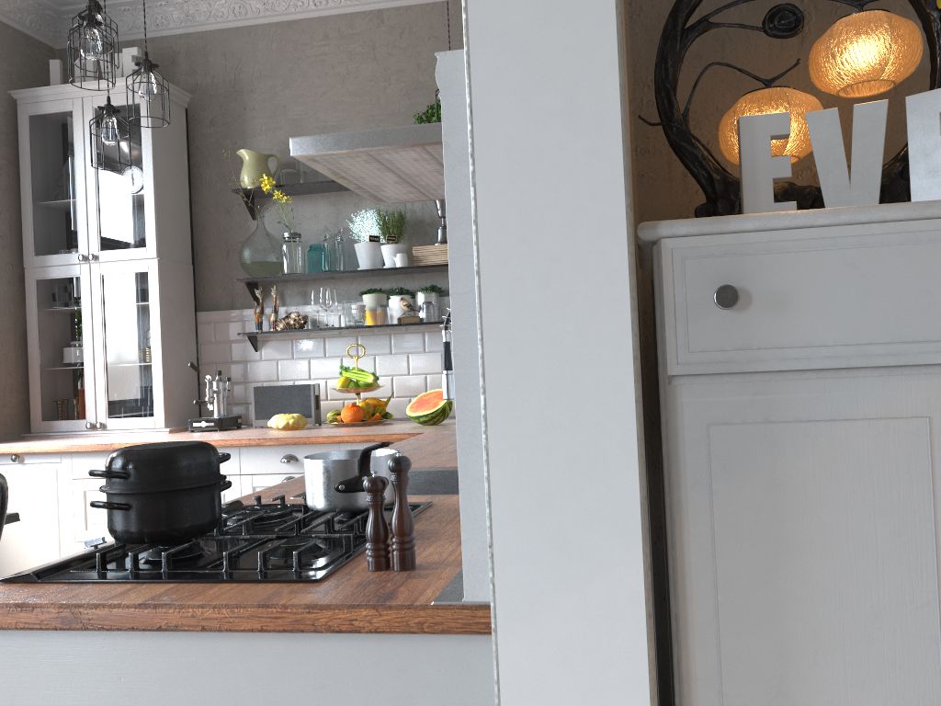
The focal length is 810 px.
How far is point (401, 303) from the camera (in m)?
4.365
